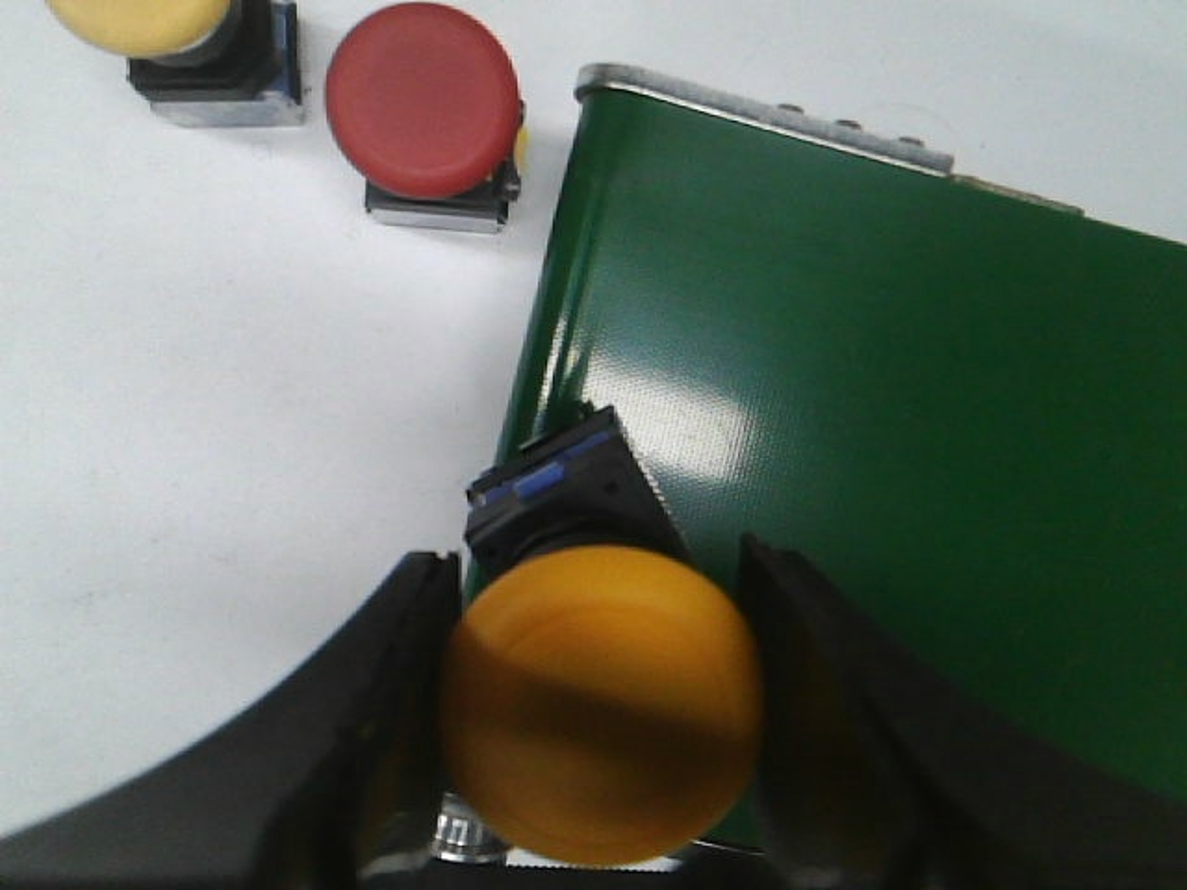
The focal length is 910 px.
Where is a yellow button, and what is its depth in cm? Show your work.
Pixel: (603, 686)
Edges: (442, 705), (761, 705)
Span in pixels = 761 - 442 = 319 px
Actual span ≈ 3.7 cm
Depth = focal length × actual span / span in pixels = 910 × 3.7 / 319 = 10.6 cm
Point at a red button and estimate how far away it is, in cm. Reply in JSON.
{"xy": [421, 91], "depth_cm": 18.1}
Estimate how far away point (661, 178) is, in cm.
19.1
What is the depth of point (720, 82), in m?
0.26
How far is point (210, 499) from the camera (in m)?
0.25
